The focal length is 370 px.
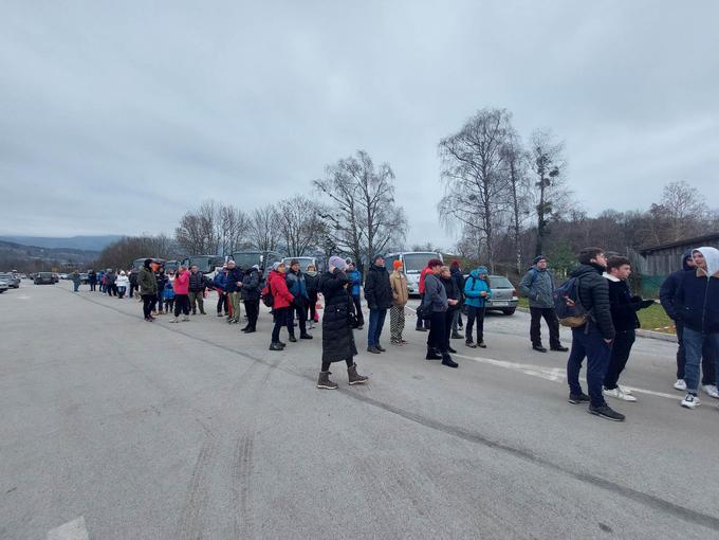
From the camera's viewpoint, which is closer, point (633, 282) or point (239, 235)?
point (633, 282)

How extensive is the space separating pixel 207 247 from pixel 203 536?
60417 millimetres

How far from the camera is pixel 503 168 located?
27281 mm

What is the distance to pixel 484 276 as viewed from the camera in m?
7.88

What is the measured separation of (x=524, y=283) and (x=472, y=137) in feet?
78.1

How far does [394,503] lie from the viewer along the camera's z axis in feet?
8.41

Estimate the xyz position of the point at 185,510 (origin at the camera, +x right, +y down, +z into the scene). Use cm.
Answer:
(-118, 164, 252)

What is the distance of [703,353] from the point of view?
5117 mm

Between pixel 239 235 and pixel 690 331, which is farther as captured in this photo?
pixel 239 235

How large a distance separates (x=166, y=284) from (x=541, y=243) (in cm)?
2830

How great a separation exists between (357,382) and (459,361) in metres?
2.21

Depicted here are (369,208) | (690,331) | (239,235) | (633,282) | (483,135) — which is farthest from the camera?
(239,235)

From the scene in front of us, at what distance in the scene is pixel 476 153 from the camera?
2800 cm

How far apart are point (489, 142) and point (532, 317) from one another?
23657 millimetres

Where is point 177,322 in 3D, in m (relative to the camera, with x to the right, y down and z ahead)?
(-5.73, 1.64, 11.61)

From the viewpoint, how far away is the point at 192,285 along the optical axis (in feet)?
42.3

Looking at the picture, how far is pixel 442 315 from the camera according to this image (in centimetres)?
625

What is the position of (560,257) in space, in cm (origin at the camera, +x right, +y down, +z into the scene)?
(1299, -78, 2383)

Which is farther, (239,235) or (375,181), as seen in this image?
(239,235)

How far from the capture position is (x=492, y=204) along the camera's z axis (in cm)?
2748

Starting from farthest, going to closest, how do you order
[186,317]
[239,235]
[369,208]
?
[239,235] → [369,208] → [186,317]

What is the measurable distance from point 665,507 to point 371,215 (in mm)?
38765

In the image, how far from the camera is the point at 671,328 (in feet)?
30.6
